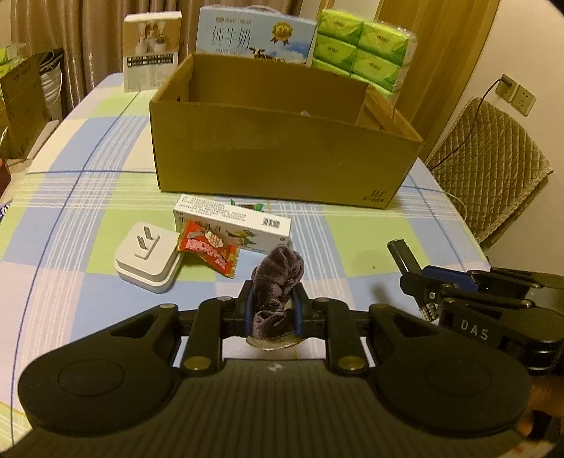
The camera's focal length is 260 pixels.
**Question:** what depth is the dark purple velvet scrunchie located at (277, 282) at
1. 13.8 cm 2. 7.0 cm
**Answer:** 1

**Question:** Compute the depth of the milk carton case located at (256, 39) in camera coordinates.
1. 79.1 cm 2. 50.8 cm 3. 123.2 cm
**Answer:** 2

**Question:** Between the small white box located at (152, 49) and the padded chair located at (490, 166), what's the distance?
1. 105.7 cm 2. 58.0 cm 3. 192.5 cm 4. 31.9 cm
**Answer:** 1

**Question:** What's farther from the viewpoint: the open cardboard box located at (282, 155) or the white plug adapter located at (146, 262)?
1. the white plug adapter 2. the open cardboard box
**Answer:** 2

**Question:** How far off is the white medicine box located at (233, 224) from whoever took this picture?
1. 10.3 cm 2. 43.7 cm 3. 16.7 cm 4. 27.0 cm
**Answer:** 4

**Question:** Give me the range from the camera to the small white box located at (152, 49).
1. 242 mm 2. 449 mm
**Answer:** 2

